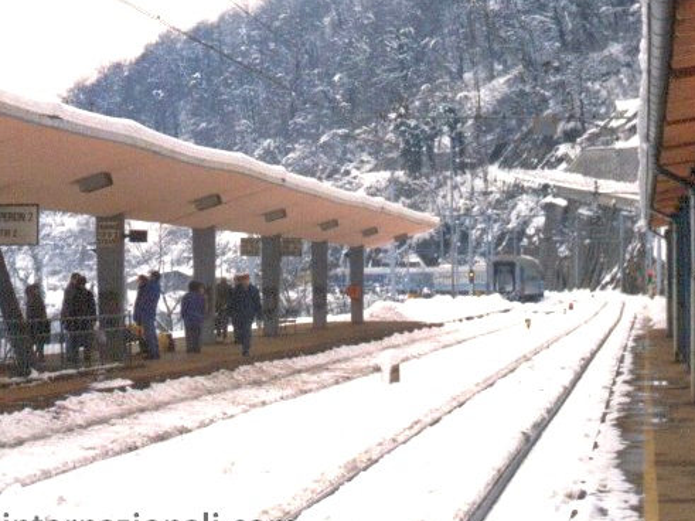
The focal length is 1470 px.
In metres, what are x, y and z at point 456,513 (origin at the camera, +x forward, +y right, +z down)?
(10.53, 0.78, 1.81)

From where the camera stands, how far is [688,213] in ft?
93.2

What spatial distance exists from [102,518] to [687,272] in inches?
810

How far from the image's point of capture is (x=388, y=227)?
48699 millimetres

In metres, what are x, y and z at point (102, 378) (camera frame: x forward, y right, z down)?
(23.81, -3.95, 1.91)

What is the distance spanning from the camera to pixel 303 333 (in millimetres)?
43994

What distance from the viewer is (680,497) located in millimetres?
12053

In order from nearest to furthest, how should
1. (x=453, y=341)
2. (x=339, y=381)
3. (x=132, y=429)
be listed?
(x=132, y=429)
(x=339, y=381)
(x=453, y=341)

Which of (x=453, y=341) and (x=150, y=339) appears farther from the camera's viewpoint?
(x=453, y=341)

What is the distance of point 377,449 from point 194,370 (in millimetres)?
11764

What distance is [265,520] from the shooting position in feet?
34.3

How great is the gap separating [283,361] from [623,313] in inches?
1661

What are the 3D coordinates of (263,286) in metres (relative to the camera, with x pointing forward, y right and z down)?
(40.18, -2.28, 0.71)

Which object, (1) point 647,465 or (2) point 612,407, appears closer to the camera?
(1) point 647,465

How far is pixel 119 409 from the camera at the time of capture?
1981 centimetres

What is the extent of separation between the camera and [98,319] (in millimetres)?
25917

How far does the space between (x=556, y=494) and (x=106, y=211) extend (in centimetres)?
1778

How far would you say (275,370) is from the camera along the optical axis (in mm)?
28443

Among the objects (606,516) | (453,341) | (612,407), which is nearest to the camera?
(606,516)

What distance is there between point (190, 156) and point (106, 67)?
51113mm

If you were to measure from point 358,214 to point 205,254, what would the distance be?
762 centimetres

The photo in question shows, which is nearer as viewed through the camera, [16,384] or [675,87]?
[675,87]

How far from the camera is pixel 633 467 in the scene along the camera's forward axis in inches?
548
